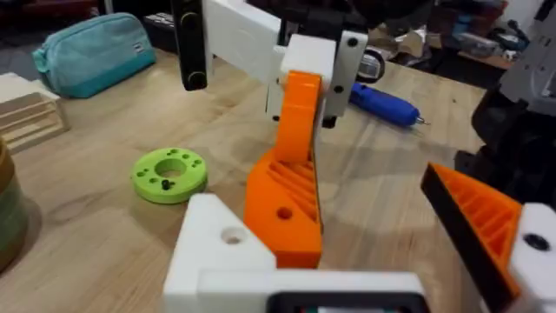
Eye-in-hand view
(1) What depth would a depth sensor at the camera report for the holder seen at (217, 252), in centimetres? Digits only.
Solution: 9.9
(2) Taking 100 cm as the threshold, is the point at (77, 109) beyond it from the camera?
Solution: Nope
(3) Is it the point at (84, 45) or the point at (493, 227) that's closer to the camera?
Solution: point at (493, 227)
(4) Can you measure the holder seen at (217, 252) to the point at (77, 109), in centimetres? Digits only.
Solution: 51.0
(5) From the camera, how far is the point at (78, 263), in centimetres? Digits only.
Solution: 29.9
(6) Do you think the point at (29, 236) or the point at (352, 160) is closer to the camera?
Solution: point at (29, 236)
(7) i need the depth for the point at (147, 241)
I need it in centimetres. Digits only.
Solution: 32.8
